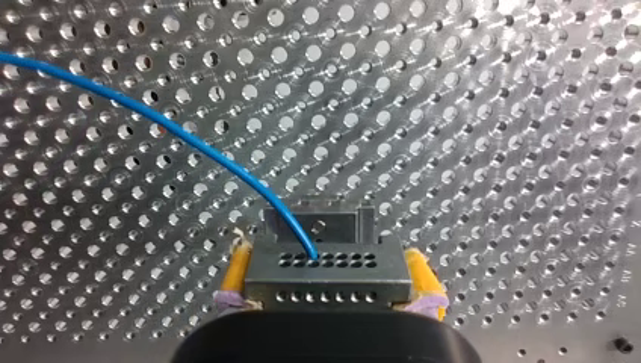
**Question:** Camera-to-point 24,230 range in cm? Number only.
**Answer:** 31.4

**Question:** I need to know if point 109,58 is closer than 70 cm to the camera.
**Answer:** yes

**Question:** Guess how far point 427,250 is from the lens. (Unit: cm) Number only.
**Answer:** 31.7

**Question:** What's the depth of point 32,286 in this frame in cm? Number only.
**Answer:** 32.9

**Question:** does point 153,277 sit further than 20 cm away from the lens
**Answer:** yes

